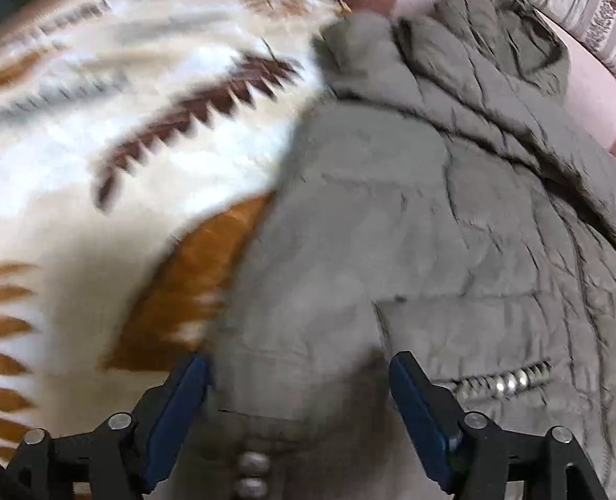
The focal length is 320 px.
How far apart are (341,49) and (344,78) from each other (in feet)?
0.183

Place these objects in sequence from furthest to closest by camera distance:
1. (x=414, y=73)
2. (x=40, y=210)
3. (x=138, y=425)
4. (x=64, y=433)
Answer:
(x=414, y=73)
(x=40, y=210)
(x=64, y=433)
(x=138, y=425)

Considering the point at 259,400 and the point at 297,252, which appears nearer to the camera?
the point at 259,400

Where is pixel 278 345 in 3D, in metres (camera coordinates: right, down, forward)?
(-0.011, 0.035, 0.116)

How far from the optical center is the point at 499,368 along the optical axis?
0.434 feet

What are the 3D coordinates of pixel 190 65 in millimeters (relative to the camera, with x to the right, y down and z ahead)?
(-98, -159, 228)

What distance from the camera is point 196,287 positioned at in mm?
144

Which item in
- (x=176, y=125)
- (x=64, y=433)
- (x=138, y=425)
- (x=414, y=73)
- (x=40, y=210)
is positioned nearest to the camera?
(x=138, y=425)

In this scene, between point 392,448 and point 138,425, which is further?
point 392,448

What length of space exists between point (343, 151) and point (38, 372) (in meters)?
0.200

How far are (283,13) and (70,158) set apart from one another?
352 mm

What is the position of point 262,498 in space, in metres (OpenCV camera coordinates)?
(-0.015, 0.085, 0.085)

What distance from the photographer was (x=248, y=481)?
87mm

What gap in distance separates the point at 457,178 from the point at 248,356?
0.178m

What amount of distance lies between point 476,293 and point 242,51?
27.6cm

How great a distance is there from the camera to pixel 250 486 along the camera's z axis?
8.6 cm

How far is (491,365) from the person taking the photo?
132 mm

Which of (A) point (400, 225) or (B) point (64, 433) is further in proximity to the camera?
(A) point (400, 225)

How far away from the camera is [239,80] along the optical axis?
235 mm

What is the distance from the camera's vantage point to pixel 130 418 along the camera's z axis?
6.7 cm

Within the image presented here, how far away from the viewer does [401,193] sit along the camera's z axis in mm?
175

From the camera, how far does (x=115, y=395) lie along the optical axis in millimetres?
108

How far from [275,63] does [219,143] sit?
12.6 centimetres
